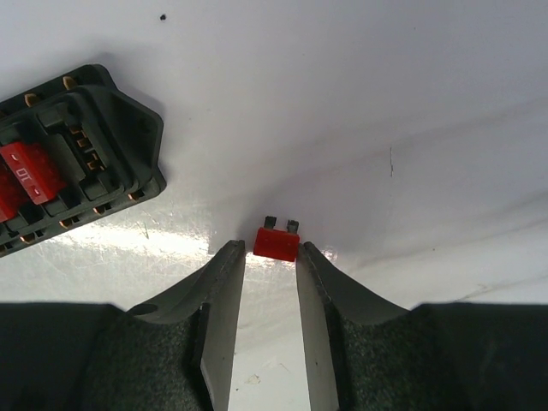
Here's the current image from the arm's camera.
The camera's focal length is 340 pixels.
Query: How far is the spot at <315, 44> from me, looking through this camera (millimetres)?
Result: 122
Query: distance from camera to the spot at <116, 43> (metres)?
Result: 0.120
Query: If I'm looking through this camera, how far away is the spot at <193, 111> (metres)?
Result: 0.129
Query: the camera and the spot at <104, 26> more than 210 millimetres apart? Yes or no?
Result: no
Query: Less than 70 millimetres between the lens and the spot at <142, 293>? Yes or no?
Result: no
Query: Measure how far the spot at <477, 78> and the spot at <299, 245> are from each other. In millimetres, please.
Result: 96
